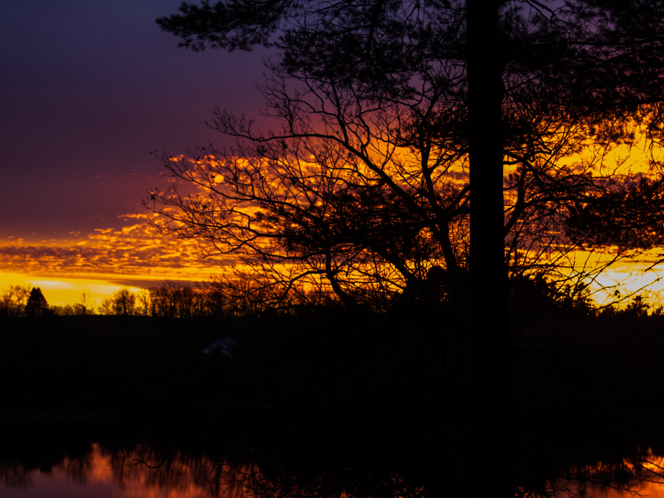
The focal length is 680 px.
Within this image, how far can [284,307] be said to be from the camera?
8563mm

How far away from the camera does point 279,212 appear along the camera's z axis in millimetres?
8090

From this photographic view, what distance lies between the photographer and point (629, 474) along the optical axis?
1024 cm

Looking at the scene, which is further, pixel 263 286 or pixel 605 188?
pixel 263 286

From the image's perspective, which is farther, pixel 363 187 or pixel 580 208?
pixel 363 187

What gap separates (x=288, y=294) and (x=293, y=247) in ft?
3.51

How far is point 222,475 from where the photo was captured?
11.1 meters

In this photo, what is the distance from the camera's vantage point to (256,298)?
8.69 metres

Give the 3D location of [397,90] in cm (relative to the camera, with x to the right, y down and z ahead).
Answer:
(70, -167, 720)

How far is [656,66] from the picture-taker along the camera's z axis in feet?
19.3

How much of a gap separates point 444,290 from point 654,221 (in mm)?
2933

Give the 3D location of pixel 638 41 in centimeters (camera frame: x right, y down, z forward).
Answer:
(270, -183, 583)

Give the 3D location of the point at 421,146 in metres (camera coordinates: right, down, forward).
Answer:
(1.12, -1.27, 8.43)

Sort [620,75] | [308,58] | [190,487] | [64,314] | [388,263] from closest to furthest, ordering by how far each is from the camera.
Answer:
[620,75] < [308,58] < [388,263] < [190,487] < [64,314]

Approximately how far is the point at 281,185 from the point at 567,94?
13.5ft

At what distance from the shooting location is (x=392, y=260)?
767 centimetres

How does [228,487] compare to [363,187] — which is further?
[228,487]

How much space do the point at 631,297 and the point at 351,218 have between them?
2937 mm

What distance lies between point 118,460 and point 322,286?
32167 mm

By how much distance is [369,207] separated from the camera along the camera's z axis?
7.45 m

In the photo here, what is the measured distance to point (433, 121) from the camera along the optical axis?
26.3 ft

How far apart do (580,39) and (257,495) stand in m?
7.71

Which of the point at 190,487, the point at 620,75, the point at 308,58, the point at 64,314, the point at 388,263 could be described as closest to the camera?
the point at 620,75
